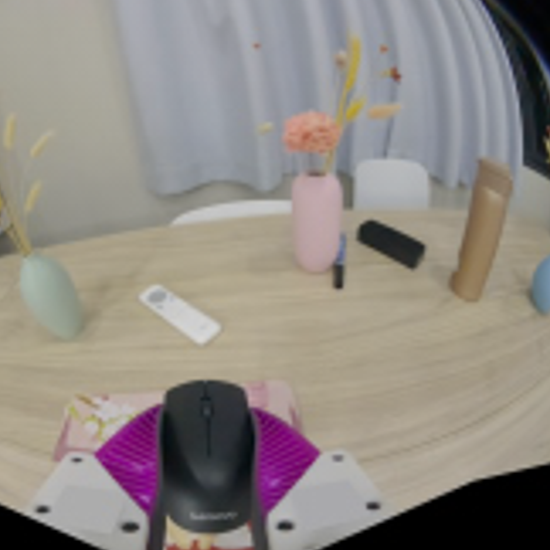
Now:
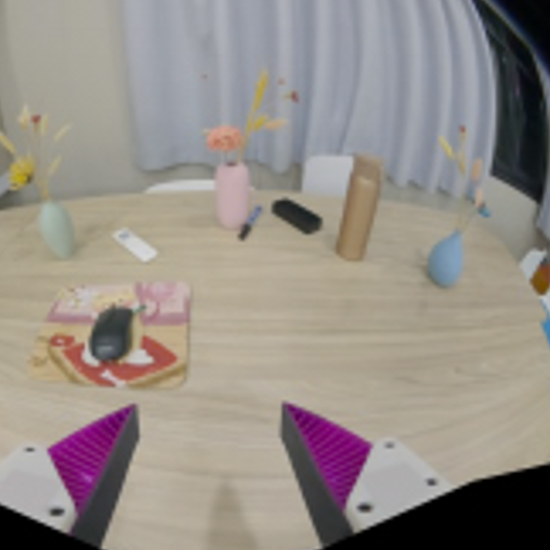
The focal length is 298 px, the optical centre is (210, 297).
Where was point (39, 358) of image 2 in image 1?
hidden
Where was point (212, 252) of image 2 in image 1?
[303, 316]
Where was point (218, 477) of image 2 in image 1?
out of view
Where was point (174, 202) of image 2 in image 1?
[218, 235]
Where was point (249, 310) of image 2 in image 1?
[391, 415]
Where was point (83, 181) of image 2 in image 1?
[88, 216]
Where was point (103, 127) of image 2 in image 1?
[106, 148]
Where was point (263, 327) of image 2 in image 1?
[414, 440]
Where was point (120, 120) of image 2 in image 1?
[126, 137]
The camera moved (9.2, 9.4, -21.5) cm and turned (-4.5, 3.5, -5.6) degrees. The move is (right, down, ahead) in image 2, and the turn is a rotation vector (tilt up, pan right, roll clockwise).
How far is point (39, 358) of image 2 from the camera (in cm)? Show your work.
Same point in image 1: hidden, so can't triangulate
Estimated depth ≈ 40.4 cm
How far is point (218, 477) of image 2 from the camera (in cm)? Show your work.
Same point in image 1: out of view, so can't triangulate
Estimated depth ≈ 29.1 cm
